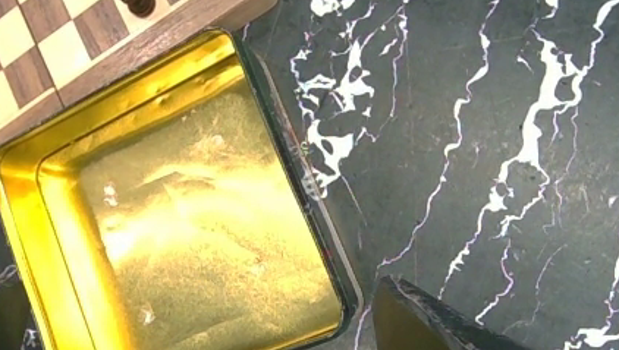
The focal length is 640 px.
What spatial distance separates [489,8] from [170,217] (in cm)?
21.2

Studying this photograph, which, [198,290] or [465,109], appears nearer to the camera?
[465,109]

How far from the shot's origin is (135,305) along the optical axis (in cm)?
38.2

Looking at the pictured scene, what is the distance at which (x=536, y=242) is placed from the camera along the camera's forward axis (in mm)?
336

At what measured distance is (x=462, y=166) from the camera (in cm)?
34.8

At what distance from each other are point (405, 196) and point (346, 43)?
9.3 centimetres

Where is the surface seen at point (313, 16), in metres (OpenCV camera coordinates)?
(0.001, -0.090, 0.374)

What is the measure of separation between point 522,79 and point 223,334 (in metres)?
0.215

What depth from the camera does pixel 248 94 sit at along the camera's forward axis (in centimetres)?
37.4

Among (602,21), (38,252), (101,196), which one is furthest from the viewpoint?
(101,196)

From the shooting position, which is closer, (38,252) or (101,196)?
(38,252)

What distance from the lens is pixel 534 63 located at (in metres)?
0.345

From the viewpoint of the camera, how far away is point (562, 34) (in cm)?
34.3

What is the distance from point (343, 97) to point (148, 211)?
0.449 feet

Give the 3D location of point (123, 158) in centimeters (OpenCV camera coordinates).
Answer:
(-11.7, -1.0, 39.2)

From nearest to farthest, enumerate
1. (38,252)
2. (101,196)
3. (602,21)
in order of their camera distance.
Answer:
1. (602,21)
2. (38,252)
3. (101,196)

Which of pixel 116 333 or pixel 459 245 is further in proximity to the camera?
pixel 116 333

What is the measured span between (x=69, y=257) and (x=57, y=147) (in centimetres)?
7.1

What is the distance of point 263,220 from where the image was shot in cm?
36.8

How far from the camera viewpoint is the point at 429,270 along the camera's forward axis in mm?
347

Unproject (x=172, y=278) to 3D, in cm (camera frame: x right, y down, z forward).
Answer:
(-8.4, 6.3, 37.8)

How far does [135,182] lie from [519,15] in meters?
0.236

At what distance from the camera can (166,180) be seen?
0.385m
